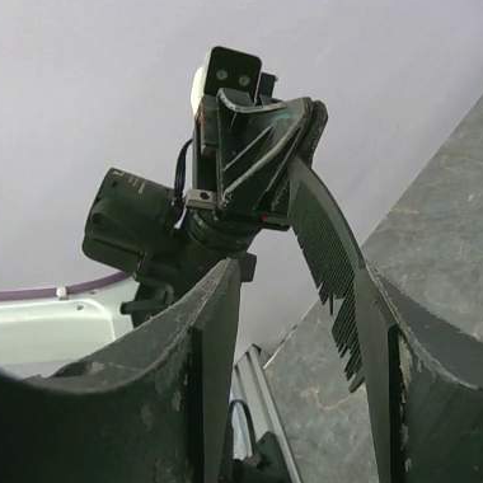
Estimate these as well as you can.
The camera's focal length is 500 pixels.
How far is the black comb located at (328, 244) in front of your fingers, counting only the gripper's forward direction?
Around 0.04 meters
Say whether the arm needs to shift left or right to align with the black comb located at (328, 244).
Right
